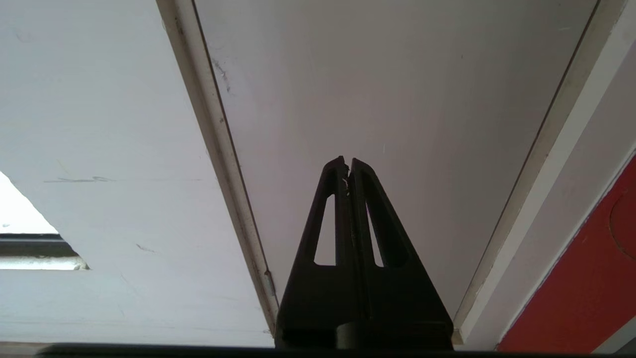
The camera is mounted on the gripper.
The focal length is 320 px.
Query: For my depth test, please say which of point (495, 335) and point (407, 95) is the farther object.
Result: Point (495, 335).
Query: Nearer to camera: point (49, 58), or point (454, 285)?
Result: Point (49, 58).
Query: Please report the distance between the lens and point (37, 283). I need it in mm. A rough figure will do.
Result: 848 mm.
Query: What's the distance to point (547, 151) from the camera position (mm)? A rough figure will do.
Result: 527 mm.
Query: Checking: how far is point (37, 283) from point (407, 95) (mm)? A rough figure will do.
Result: 1032 mm.
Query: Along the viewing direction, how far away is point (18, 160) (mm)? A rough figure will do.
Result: 563 mm.
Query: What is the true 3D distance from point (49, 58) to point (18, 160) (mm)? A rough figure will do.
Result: 243 mm.
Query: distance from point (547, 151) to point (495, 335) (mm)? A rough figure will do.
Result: 593 mm.
